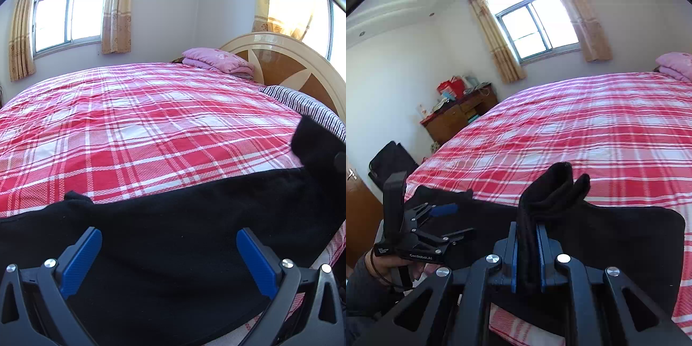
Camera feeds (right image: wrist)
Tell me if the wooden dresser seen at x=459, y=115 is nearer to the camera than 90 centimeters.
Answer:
no
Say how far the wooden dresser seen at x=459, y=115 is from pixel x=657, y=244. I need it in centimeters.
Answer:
Straight line: 229.5 centimeters.
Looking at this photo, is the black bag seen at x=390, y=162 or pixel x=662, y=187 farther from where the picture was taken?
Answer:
It's the black bag seen at x=390, y=162.
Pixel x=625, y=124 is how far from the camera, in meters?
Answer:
Somewhere near 0.358 meters.
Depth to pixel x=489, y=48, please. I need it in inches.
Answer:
Depth: 77.2 inches.
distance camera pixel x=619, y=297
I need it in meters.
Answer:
Depth: 0.041 meters.
